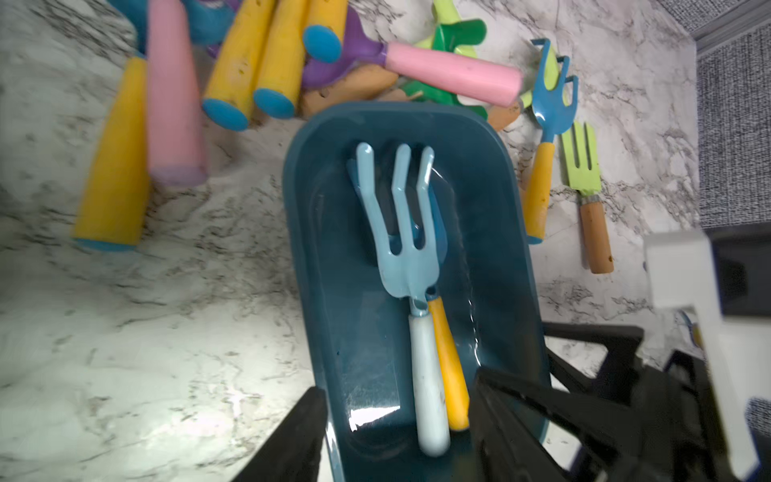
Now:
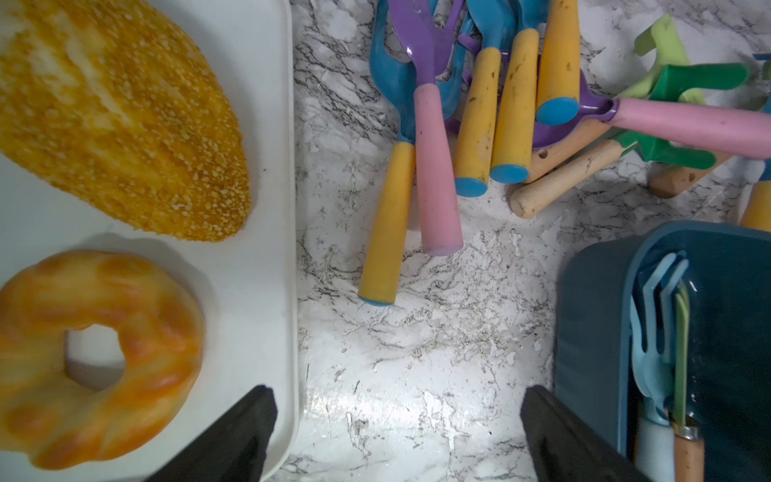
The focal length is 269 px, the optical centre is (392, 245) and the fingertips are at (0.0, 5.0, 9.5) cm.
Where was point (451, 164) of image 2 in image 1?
[193, 83]
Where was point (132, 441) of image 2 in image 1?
out of view
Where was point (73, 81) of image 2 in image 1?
out of view
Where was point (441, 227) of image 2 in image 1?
[164, 146]
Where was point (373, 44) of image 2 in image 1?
out of view
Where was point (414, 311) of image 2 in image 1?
[180, 261]
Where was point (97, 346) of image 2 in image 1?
out of view
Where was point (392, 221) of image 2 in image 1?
[118, 147]
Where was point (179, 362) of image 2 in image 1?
out of view
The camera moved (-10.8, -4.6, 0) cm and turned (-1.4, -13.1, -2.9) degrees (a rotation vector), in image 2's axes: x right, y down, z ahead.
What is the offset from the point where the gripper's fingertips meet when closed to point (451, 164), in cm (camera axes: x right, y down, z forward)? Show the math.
In image 1: (193, 83)
Lens distortion: small
Corrected for the turn = (193, 83) rotated by (1.4, 13.1, 2.9) degrees = (281, 87)
Shift in x = 281 - 451 = -170 px
Pixels from centre = 281 - 392 = -111 px
Depth = (focal length * move right - pixels from centre * move ahead) / shift = (269 * (-10.8) - (-111) * 0) / (-170) = (-2905.2 - 0) / (-170) = -2905.2 / (-170) = 17.1 cm
Right of the camera ~ 3.7 cm
Down from the camera ~ -4.8 cm
From the fingertips = (right, down, depth) - fingertips = (3.7, -4.8, 17.1) - (0.0, 5.0, 9.5) = (3.7, -9.8, 7.6) cm
If I closed now, would that point be between the fingertips? no
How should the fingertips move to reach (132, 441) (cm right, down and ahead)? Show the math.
In image 1: out of view, so can't triangulate
Depth ~ 14.0 cm
Right of the camera ~ -13.6 cm
Down from the camera ~ 9.6 cm
From the fingertips = (right, down, depth) - fingertips = (-13.6, 9.6, 14.0) - (0.0, 5.0, 9.5) = (-13.6, 4.6, 4.5) cm
If I closed now, would that point be between the fingertips? no
